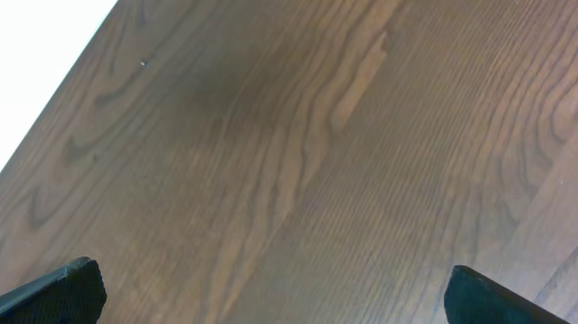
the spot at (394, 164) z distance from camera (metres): 0.36
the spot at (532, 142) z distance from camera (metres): 0.34
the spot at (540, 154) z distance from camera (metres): 0.33
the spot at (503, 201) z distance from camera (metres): 0.33
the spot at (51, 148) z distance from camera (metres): 0.44
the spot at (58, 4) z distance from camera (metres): 0.41
